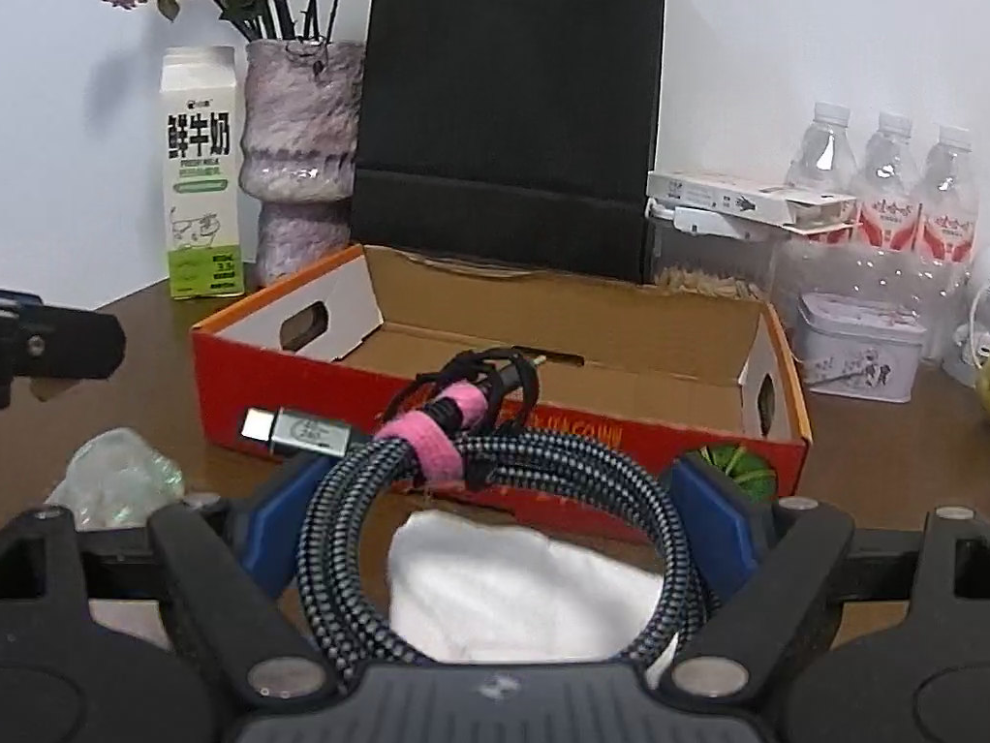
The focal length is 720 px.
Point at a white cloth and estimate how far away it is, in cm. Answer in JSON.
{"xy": [476, 591], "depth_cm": 20.2}
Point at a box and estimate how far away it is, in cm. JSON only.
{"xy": [201, 110], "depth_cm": 59.6}
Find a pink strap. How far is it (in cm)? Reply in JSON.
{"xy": [438, 455], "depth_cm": 14.7}
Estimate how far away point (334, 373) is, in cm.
35.4
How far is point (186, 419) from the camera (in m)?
0.427
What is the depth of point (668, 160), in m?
0.659
